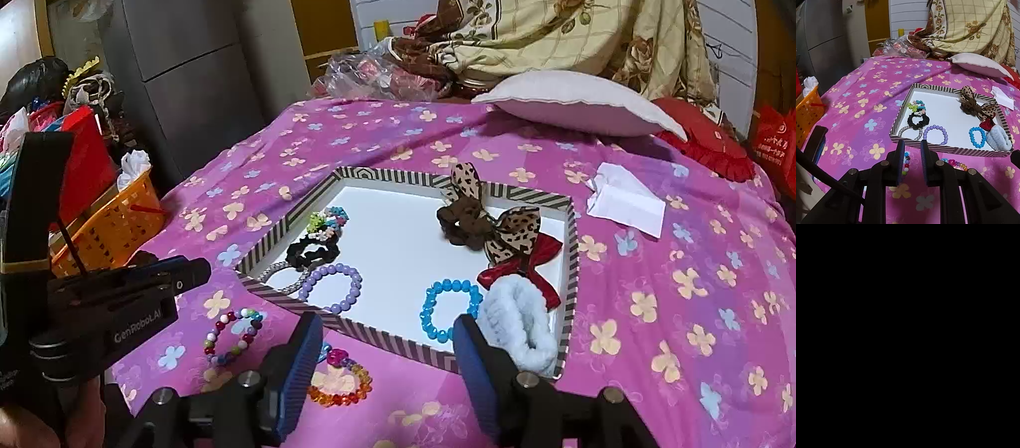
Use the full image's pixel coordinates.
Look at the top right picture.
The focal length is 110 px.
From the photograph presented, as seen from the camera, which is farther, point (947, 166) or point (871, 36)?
point (871, 36)

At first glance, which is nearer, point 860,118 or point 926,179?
point 926,179

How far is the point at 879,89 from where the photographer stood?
1.412 ft

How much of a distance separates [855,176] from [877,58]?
32.41 inches

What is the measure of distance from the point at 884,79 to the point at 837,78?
95.0 centimetres

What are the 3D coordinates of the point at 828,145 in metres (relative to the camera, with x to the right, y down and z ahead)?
(-0.247, 0.100, 0.246)

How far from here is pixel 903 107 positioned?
309 millimetres

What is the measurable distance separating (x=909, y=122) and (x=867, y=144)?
0.420 feet

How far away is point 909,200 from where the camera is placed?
0.155m

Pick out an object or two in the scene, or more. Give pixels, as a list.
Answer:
- black scrunchie [918, 120]
- orange basket [804, 115]

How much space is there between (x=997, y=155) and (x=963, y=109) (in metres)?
0.188

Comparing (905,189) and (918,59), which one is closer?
(905,189)

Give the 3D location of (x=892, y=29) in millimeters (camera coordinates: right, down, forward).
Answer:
(-200, -981, 969)

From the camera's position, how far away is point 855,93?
1.413 ft

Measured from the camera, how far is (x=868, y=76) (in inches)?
21.24

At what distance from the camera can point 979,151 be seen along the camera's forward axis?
18.4 cm

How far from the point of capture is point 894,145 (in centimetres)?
24.9

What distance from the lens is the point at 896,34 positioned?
0.999 meters
